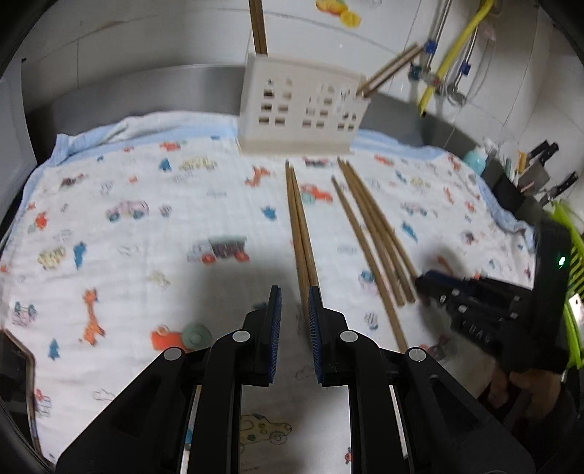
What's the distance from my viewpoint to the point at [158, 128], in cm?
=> around 28.6 cm
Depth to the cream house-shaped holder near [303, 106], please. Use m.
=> around 0.264 m
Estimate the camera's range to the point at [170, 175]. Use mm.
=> around 237 mm
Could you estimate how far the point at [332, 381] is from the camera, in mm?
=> around 65 mm
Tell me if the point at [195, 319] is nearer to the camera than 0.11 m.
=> no
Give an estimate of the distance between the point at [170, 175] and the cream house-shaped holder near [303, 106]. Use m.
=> around 0.192 m
